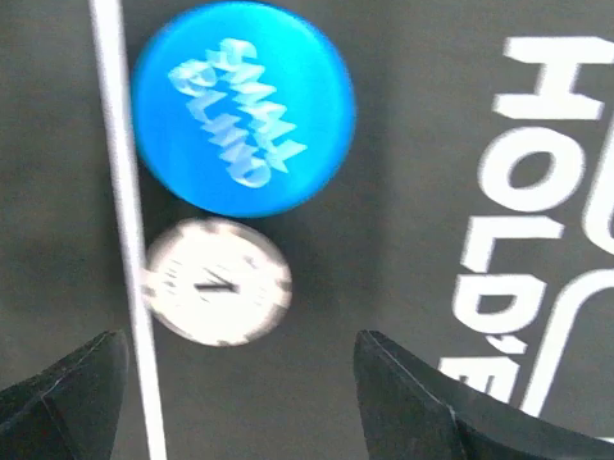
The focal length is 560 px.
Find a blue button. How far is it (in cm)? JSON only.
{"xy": [244, 99], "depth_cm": 12.8}
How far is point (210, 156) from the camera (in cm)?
13.5
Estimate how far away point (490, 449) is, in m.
0.069
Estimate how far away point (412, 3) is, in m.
0.123
